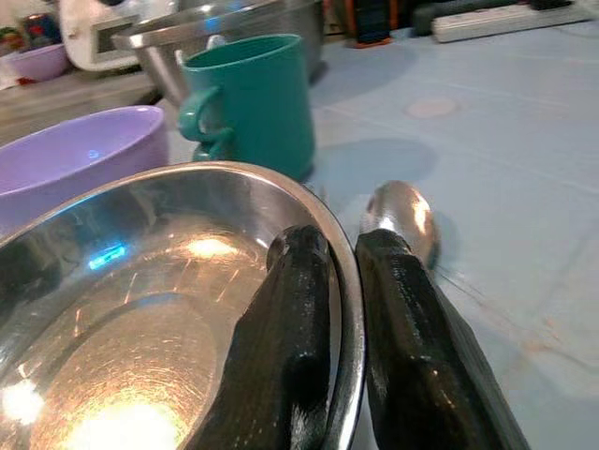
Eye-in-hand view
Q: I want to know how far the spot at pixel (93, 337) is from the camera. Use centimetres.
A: 14.8 centimetres or so.
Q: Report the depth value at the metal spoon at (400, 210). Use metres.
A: Somewhere near 0.189 metres.
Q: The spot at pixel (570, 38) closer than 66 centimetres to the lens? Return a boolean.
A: True
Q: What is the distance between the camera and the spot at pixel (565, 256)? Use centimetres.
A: About 17.5 centimetres.
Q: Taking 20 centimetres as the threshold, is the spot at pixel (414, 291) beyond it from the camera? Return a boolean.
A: False
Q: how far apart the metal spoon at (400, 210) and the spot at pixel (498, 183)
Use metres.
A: About 0.085 metres.
